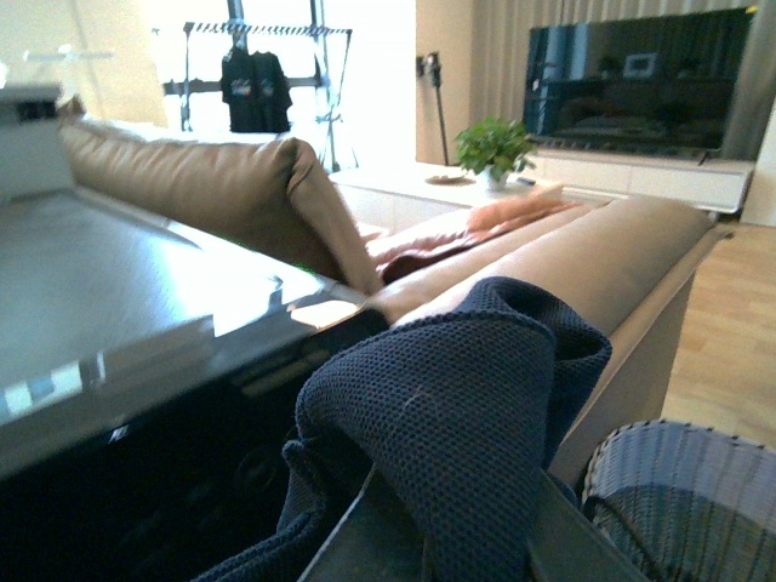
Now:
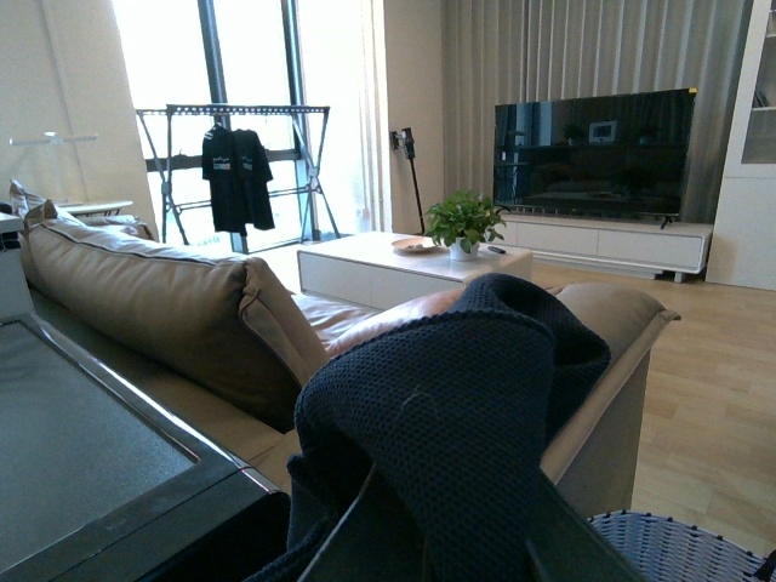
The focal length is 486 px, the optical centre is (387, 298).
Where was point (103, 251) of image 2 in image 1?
[138, 143]
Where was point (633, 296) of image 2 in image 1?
[686, 209]
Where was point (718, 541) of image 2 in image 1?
[759, 450]
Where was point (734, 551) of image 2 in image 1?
[774, 459]
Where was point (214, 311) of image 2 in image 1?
[260, 191]
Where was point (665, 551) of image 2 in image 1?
[702, 458]
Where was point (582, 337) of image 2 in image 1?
on the gripper
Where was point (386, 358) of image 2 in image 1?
on the gripper
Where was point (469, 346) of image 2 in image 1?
on the gripper
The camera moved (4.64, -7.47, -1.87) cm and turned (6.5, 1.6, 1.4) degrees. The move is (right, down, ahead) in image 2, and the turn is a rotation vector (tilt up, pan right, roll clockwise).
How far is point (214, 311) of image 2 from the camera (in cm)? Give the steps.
Same point in image 1: (260, 191)
Lens distortion: small
Corrected for the turn = (260, 191) rotated by (-6.5, -1.6, -1.4) degrees = (246, 250)
Shift in y = 250 - 311 = -61 px
Pixels from centre = 250 - 298 = -48 px
Depth = (focal length × move down - pixels from centre × move ahead) / shift = (486 × (-7.47) - (-48) × (-1.87)) / (-61) = (-3630.42 - 89.76) / (-61) = -3720.18 / (-61) = 61.0 cm
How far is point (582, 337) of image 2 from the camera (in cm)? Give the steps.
Same point in image 1: it moves with the camera, so can't triangulate
Estimated depth ≈ 9.7 cm
